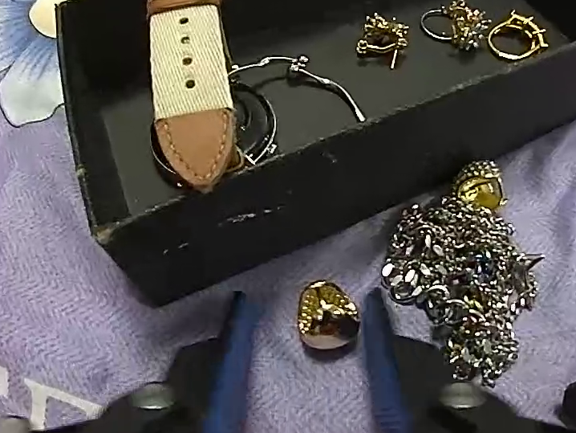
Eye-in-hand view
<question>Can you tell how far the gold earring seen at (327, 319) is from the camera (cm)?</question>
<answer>Around 12.0 cm.</answer>
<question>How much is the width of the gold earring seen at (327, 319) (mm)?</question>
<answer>Around 16 mm.</answer>
